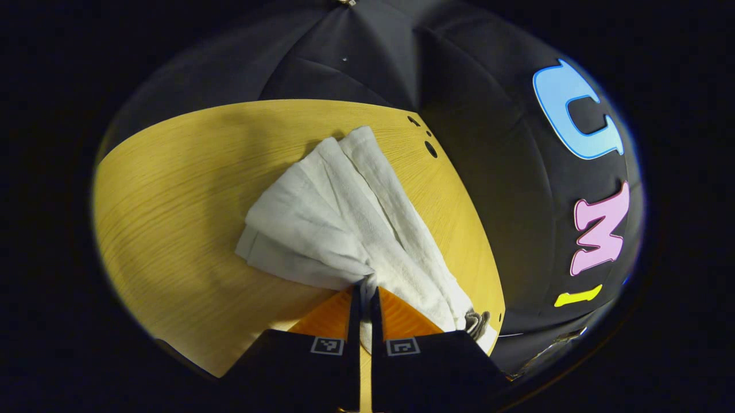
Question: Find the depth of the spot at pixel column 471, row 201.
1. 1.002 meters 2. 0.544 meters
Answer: 2

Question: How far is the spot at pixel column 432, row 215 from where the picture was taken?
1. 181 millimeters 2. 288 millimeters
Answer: 2

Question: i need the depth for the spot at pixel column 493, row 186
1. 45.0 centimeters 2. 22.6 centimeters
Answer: 1

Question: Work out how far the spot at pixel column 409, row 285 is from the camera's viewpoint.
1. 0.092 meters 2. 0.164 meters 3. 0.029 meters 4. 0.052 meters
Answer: 2

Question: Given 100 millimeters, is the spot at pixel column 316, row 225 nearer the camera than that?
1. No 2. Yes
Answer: 1

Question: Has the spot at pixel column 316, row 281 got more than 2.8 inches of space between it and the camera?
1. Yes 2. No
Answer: 1

